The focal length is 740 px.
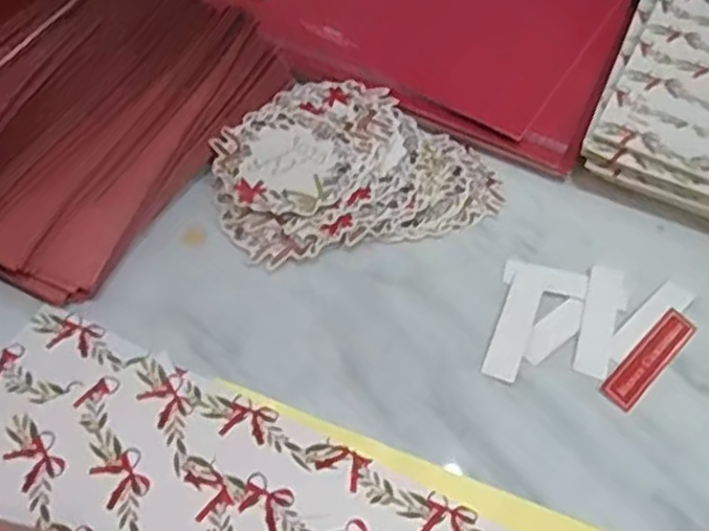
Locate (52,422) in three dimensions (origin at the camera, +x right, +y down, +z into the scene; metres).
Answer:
(-0.120, 0.062, 0.299)

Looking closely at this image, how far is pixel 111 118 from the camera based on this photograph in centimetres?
35.0

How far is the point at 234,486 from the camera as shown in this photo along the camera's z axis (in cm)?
28.6

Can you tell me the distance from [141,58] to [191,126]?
42mm

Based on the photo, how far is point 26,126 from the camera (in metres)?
0.330

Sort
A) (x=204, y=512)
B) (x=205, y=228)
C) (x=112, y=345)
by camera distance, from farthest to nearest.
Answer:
(x=205, y=228) > (x=112, y=345) > (x=204, y=512)

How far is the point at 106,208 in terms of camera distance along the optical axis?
0.339 m

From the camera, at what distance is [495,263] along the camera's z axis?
0.357m

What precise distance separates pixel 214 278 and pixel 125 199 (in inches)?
2.17

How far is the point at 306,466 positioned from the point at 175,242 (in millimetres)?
130

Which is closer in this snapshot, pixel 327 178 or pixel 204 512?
pixel 204 512

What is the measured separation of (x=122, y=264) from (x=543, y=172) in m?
0.223

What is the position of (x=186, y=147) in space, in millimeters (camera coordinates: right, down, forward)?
(-83, -59, 365)

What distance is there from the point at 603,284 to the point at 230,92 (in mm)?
213

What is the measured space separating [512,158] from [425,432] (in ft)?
0.562

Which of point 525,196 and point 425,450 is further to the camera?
point 525,196

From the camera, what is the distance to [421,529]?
282 mm

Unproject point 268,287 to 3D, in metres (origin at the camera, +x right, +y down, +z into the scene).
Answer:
(-0.040, 0.010, 0.343)

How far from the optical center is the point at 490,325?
1.105 ft

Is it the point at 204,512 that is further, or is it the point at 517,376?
the point at 517,376

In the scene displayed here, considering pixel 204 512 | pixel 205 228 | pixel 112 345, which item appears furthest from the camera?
pixel 205 228

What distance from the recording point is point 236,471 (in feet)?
0.950

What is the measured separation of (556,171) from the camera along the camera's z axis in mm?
391
